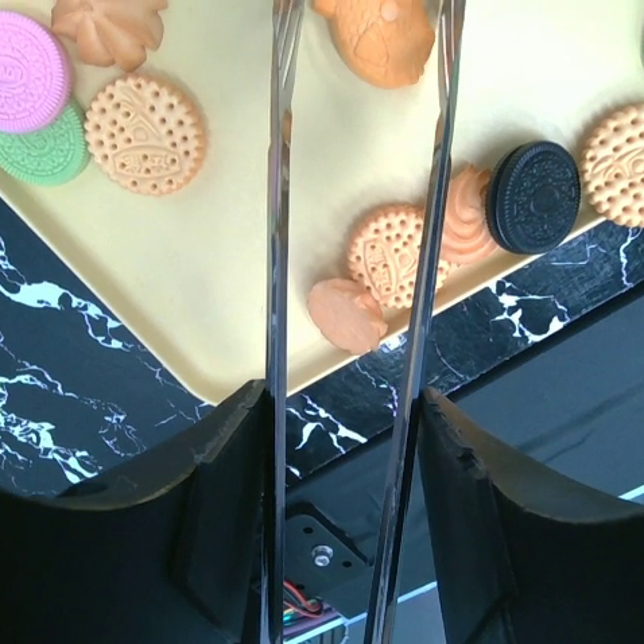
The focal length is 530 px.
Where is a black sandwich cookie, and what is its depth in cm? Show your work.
Location: (532, 196)
Opposite edges: (533, 143), (533, 253)
Span in the image = 253 - 143 = 110 px
Real span ≈ 4.4 cm
Distance = focal length × real span / span in the image = 530 × 4.4 / 110 = 21.2 cm
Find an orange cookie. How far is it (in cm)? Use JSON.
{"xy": [143, 124], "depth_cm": 21.3}
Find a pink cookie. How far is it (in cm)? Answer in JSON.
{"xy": [8, 63], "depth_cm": 20.0}
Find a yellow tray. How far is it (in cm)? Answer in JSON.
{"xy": [177, 262], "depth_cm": 25.2}
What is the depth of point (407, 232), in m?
0.233
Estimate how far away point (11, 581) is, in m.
0.040
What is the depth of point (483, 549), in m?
0.075
